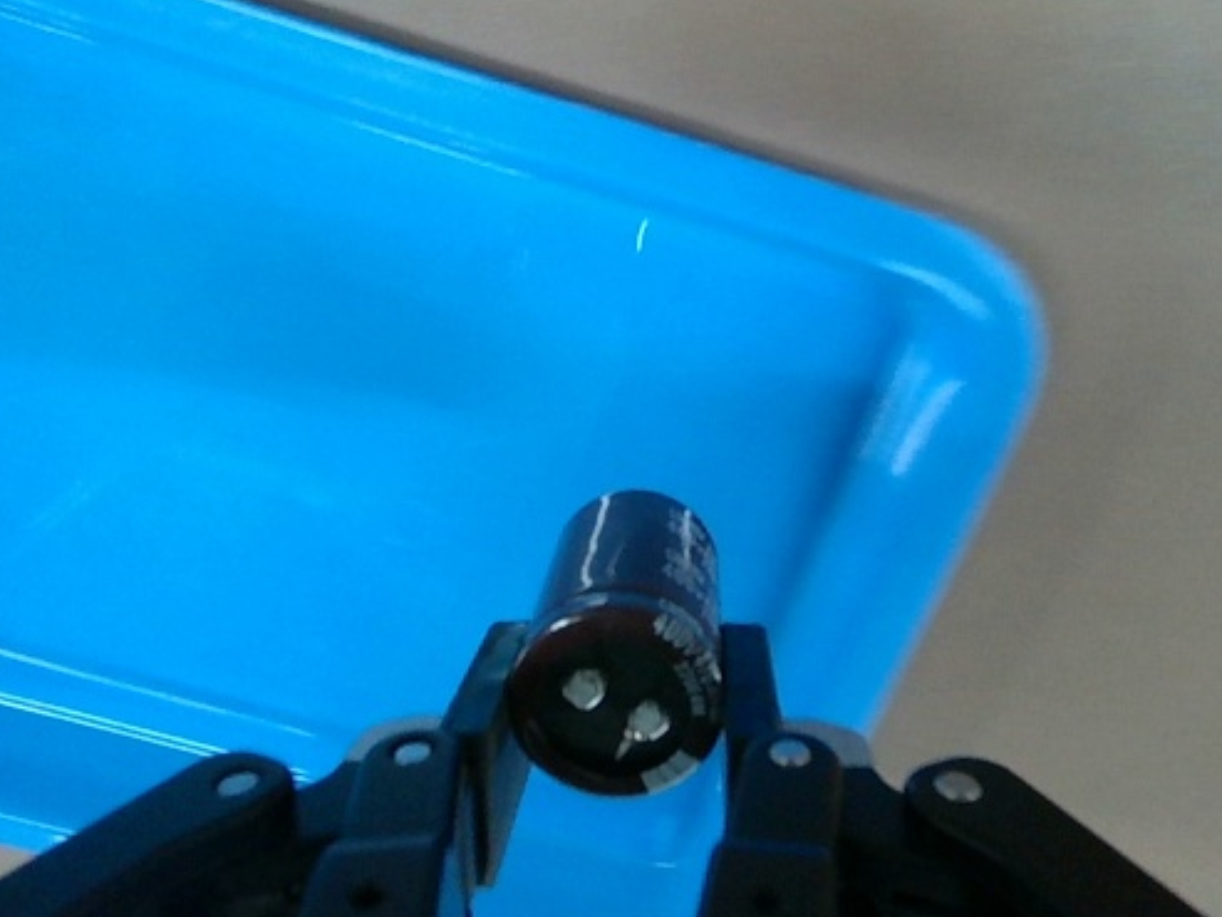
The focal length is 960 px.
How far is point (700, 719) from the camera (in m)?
0.133
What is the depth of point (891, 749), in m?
0.308
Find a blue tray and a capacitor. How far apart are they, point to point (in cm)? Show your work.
Blue tray: pixel (204, 390), depth ≈ 26.4 cm
Capacitor: pixel (620, 648), depth ≈ 13.3 cm
Gap across the image ≈ 12.7 cm
Depth gap = 26.4 - 13.3 = 13.1 cm
Straight-line distance = √(gap across the image² + depth gap²) = √(12.7² + 13.1²) = 18.2 cm
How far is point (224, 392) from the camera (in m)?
0.264
